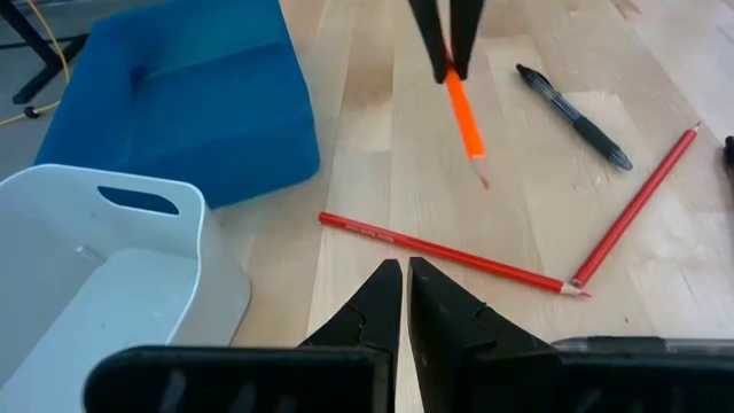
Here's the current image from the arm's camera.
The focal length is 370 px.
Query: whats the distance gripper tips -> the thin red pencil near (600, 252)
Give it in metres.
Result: ~0.168 metres
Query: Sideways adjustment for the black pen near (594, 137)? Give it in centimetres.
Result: 15.5 centimetres to the right
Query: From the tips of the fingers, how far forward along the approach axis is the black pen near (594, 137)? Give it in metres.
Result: ~0.178 metres
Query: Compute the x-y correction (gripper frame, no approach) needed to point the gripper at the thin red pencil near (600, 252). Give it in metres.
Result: 0.126 metres to the right and 0.043 metres down
